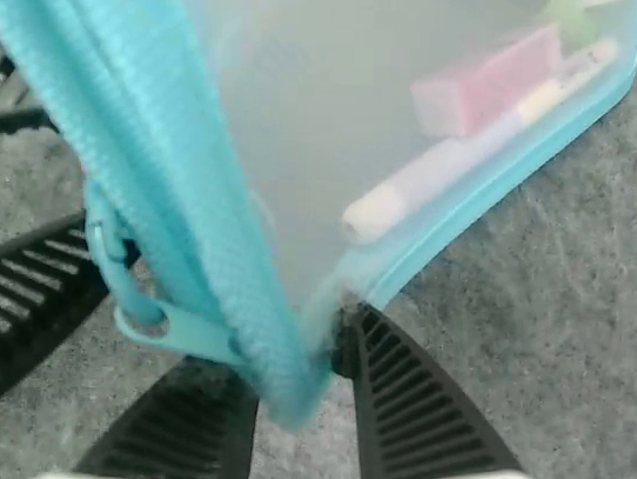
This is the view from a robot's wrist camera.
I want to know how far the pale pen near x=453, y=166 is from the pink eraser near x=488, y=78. roughly 3 cm
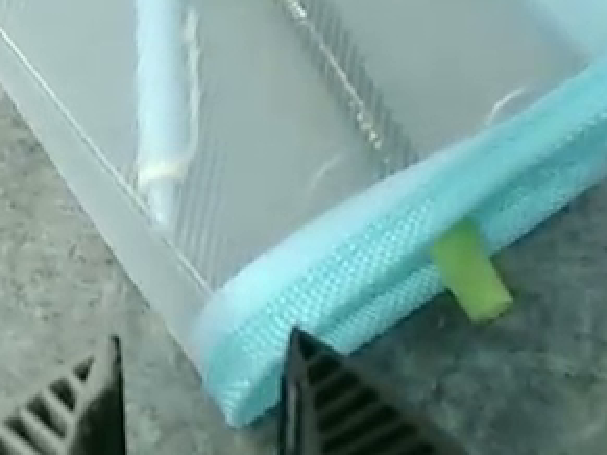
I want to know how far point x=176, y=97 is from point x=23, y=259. roughly 5 cm
